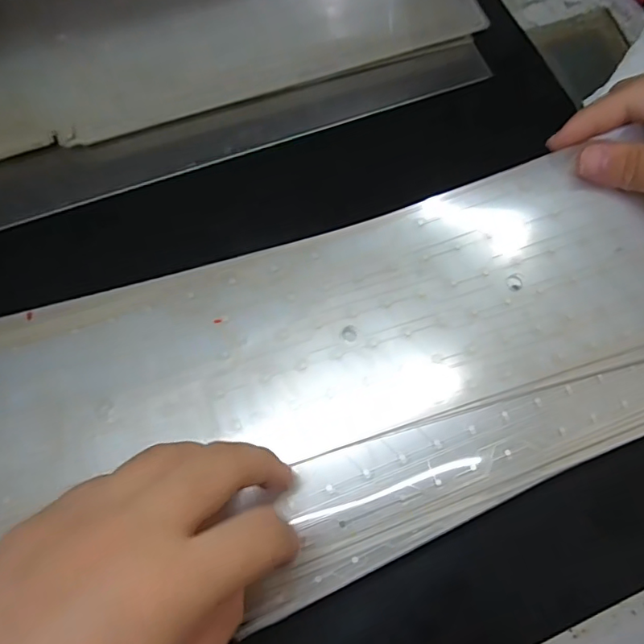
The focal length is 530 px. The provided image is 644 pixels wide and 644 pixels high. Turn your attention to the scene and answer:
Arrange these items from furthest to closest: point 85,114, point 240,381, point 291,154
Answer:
point 291,154, point 85,114, point 240,381

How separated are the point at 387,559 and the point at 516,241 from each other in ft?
0.574

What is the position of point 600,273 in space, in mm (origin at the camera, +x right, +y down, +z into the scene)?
(150, -26, 268)

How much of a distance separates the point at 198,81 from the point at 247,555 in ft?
1.000

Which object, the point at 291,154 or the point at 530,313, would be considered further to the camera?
the point at 291,154

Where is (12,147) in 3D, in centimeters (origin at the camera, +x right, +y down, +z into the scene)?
(-18.6, -10.5, 35.6)

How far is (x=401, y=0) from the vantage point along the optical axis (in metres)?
0.377

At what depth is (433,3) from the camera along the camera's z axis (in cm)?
37.4

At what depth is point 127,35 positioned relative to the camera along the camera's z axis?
1.251ft

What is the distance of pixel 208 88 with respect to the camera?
36.4 cm

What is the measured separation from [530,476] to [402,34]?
0.995 feet

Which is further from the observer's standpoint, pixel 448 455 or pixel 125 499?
pixel 448 455

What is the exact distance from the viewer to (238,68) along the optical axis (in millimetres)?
367

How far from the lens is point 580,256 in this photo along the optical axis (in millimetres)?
271

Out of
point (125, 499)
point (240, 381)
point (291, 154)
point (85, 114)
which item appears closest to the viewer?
point (125, 499)

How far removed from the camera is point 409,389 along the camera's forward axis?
261 millimetres

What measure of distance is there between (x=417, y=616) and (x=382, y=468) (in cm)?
7.7

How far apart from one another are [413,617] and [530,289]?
177mm

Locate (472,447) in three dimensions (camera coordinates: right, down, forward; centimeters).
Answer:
(7.4, 6.2, 24.9)

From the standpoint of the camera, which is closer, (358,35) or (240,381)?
(240,381)

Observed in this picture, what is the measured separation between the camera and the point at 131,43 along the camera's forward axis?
37.9 cm

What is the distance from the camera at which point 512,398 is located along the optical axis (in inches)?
10.07

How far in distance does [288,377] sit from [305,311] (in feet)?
0.118
